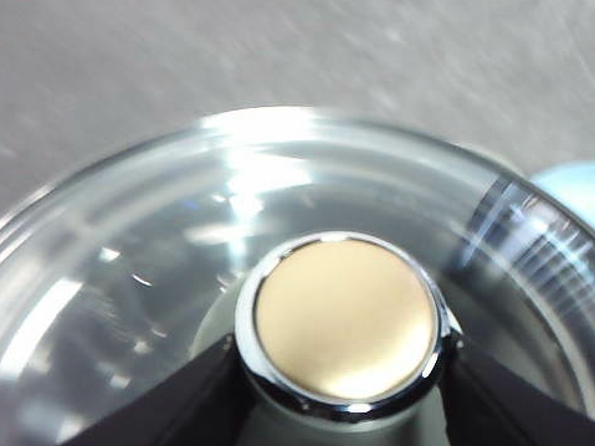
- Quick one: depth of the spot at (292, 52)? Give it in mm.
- 486 mm
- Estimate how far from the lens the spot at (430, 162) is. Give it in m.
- 0.207 m
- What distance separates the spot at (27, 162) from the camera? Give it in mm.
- 409 mm
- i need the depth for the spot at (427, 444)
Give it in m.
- 0.114 m
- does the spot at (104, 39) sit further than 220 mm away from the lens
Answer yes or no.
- Yes
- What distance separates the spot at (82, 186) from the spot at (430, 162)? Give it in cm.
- 12.2 cm
